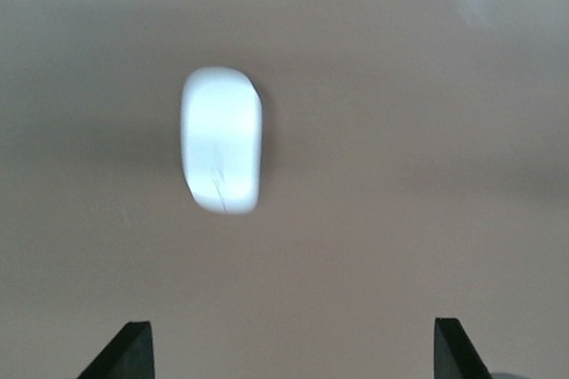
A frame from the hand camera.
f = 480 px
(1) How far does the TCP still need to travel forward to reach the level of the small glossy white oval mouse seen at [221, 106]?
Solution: 22.5 centimeters
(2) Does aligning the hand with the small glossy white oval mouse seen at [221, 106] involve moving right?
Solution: no
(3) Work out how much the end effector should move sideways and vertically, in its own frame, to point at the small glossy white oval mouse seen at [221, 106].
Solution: left 7.3 centimeters, up 7.6 centimeters
